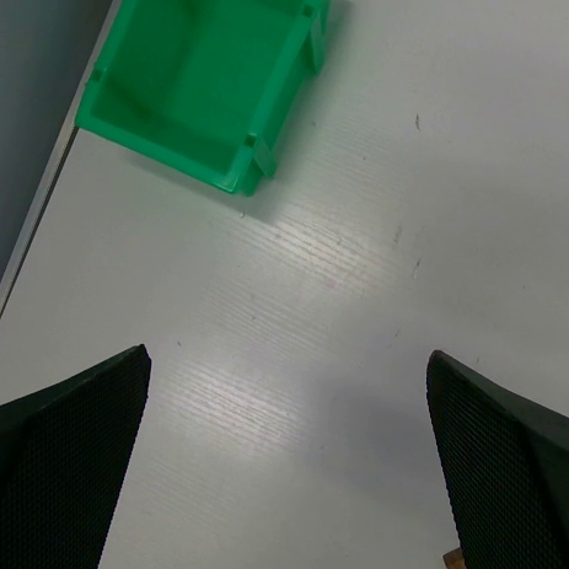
Determine how far the end effector tips are from the green plastic bin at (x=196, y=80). Tell me briefly.
31.5cm.
